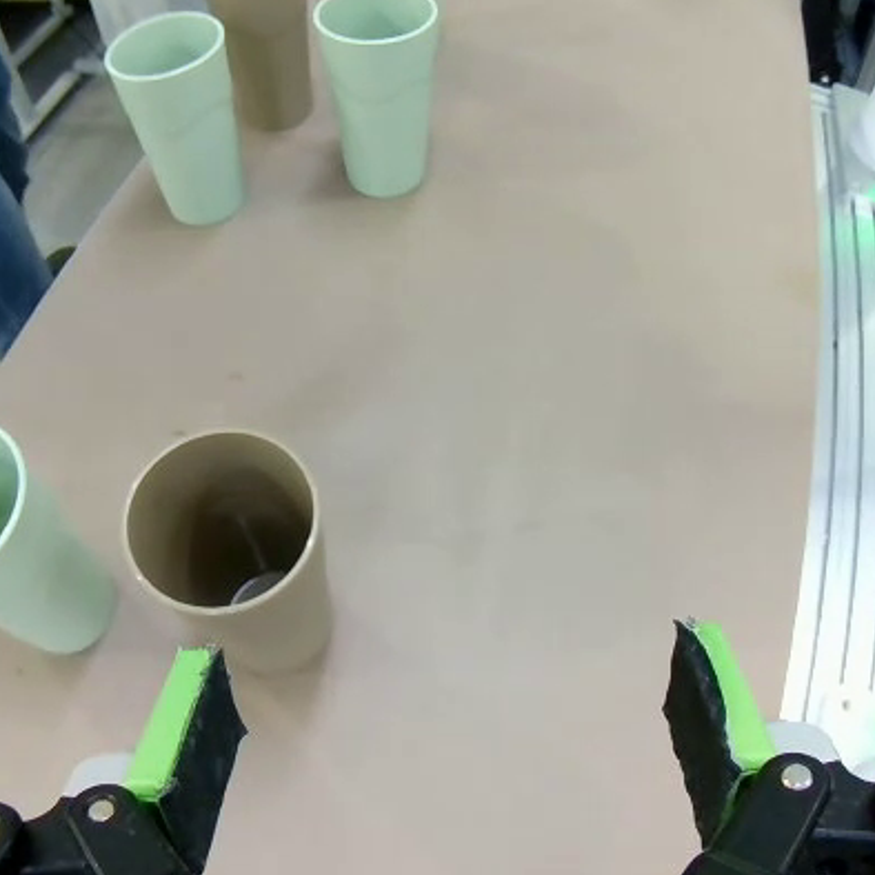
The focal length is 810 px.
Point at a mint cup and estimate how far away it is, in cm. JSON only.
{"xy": [378, 147], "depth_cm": 60.0}
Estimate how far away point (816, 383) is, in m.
0.538
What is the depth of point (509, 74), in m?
0.737
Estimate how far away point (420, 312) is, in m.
0.589
